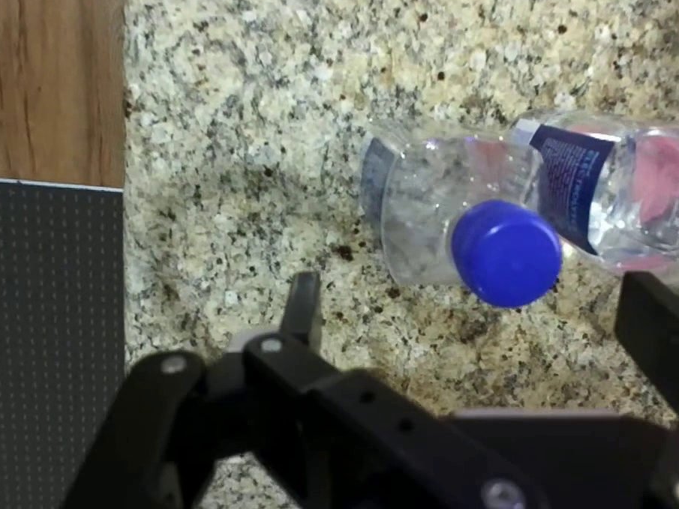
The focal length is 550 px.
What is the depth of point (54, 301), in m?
1.20
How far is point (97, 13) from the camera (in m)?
1.05
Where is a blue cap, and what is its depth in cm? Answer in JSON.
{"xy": [505, 244], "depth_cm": 16.1}
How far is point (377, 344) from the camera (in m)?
0.36
